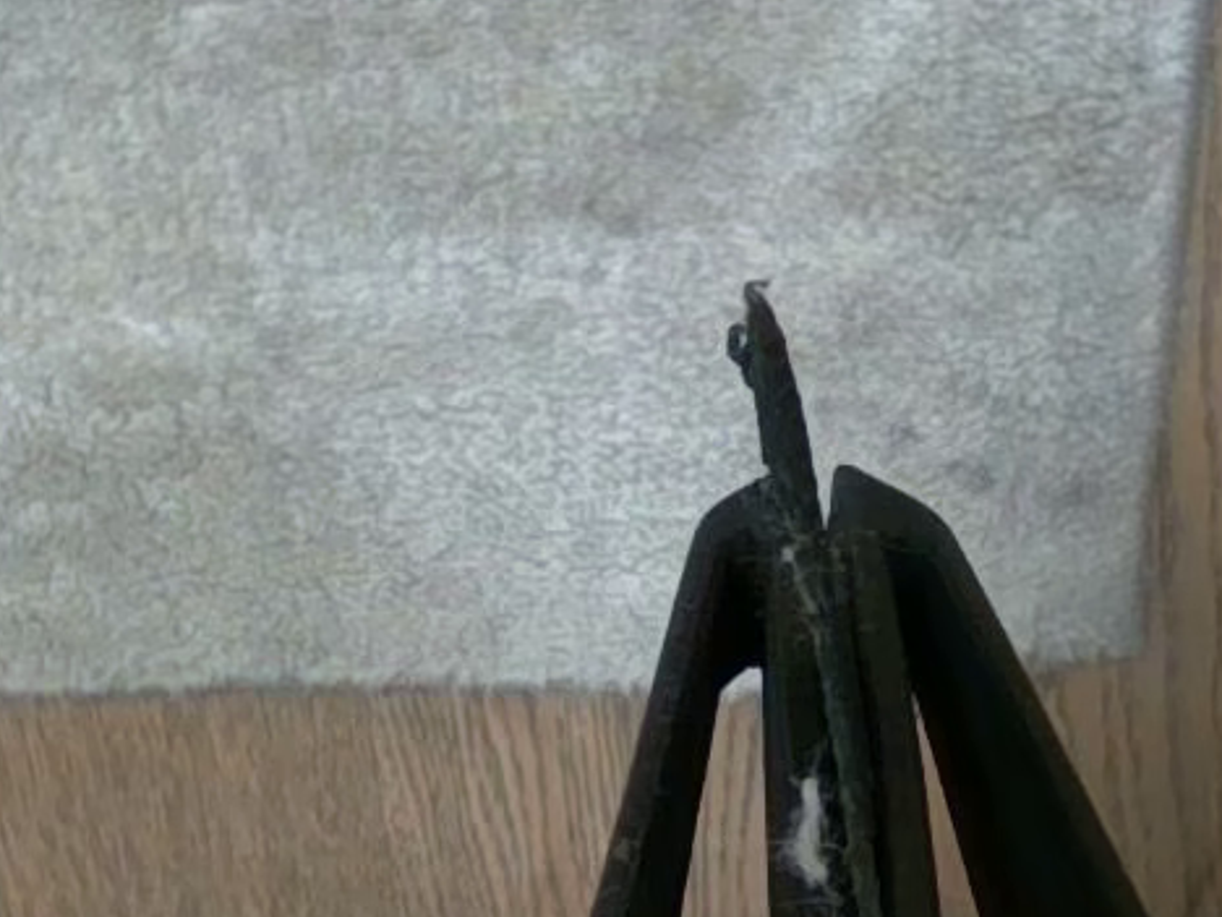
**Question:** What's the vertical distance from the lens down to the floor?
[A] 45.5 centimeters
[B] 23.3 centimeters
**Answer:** [A]

